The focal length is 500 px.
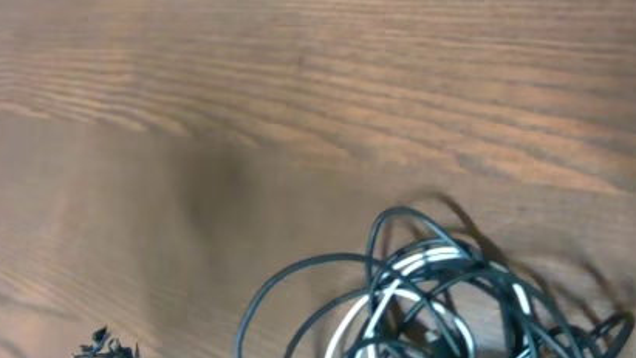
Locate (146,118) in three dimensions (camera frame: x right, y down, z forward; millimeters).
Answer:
(-157, -56, 493)

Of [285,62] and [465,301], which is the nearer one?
[465,301]

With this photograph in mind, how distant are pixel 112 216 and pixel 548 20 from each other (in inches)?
15.87

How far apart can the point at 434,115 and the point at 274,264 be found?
6.24 inches

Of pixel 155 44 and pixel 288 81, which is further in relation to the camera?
pixel 155 44

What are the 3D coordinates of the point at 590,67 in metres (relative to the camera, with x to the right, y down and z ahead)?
(0.163, -0.067, 0.285)

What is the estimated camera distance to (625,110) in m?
0.27

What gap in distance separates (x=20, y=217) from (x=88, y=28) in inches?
8.38

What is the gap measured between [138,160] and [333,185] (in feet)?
0.70

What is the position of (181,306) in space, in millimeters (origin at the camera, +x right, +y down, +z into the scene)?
(-108, 103, 417)

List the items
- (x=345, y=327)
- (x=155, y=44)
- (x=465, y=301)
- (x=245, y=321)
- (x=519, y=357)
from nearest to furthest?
(x=519, y=357), (x=465, y=301), (x=345, y=327), (x=245, y=321), (x=155, y=44)

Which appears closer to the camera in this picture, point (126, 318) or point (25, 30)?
point (126, 318)

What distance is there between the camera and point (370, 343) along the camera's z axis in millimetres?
293

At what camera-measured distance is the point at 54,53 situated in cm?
60.3

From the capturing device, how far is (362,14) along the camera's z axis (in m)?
0.39

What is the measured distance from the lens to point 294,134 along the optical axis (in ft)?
1.29

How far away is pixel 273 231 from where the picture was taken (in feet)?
1.26

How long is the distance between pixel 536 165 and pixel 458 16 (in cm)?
12.0

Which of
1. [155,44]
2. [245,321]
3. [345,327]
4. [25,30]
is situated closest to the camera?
[345,327]

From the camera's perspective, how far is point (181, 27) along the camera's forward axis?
1.628 feet

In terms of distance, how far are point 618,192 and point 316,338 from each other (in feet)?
0.70

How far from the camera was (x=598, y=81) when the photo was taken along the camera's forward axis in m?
0.28

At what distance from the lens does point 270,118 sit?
1.351ft
